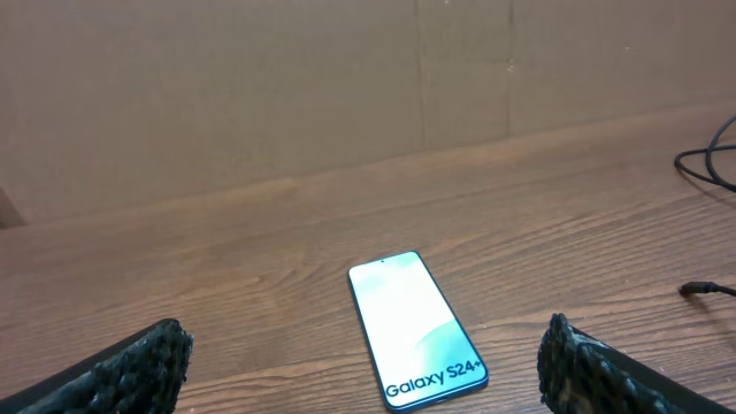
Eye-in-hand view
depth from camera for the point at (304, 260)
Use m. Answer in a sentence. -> The distance between the lens and the point at (304, 260) is 0.419m.
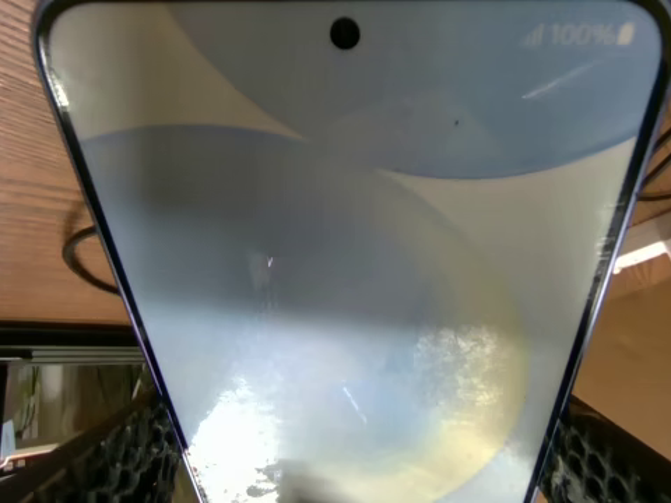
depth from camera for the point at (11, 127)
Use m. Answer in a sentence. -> The distance between the lens and the point at (11, 127) is 0.181m.
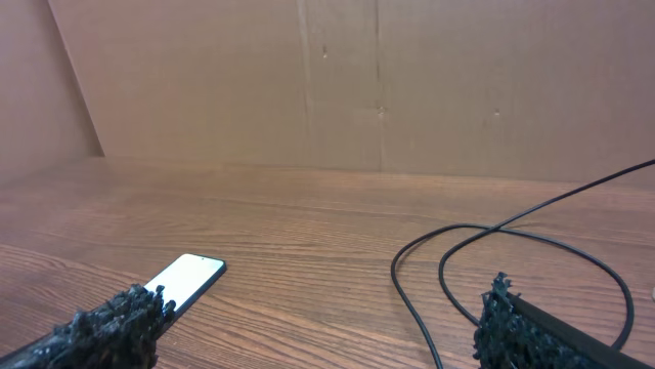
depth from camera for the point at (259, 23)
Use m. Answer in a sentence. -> The distance between the lens and the point at (259, 23) is 0.635m.
